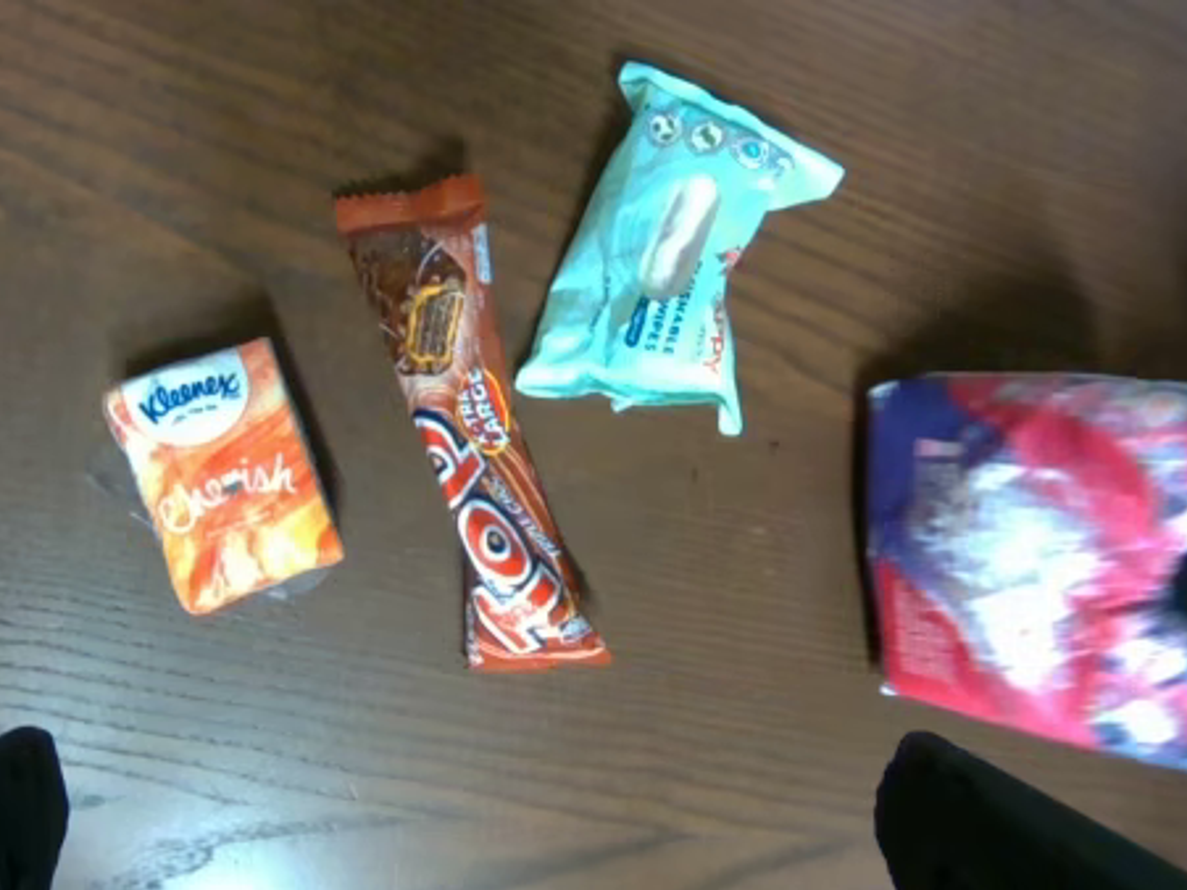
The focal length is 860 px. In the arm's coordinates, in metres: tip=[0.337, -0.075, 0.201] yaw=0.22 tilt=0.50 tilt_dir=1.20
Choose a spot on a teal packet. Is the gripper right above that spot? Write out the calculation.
Teal packet: at (706, 169)
Going straight down, the gripper lands at: (298, 559)
Offset right in the picture: about 0.131 m
Offset up in the picture: about 0.127 m
Picture right, in the arm's axes = (cos(yaw), sin(yaw)) = (cos(0.22), sin(0.22)) = (0.976, 0.218)
Picture up, in the arm's axes = (-sin(yaw), cos(yaw)) = (-0.218, 0.976)
Move = offset right * picture right + offset up * picture up = 0.131 * (0.976, 0.218) + 0.127 * (-0.218, 0.976) = (0.100, 0.153) m
New position = tip + move = (0.337, -0.075) + (0.100, 0.153) = (0.437, 0.078) m
Length of the move = sqrt(0.100^2 + 0.153^2) = 0.183 m
Lined up (within 0.02 m)? 0.183 >= 0.02, so no
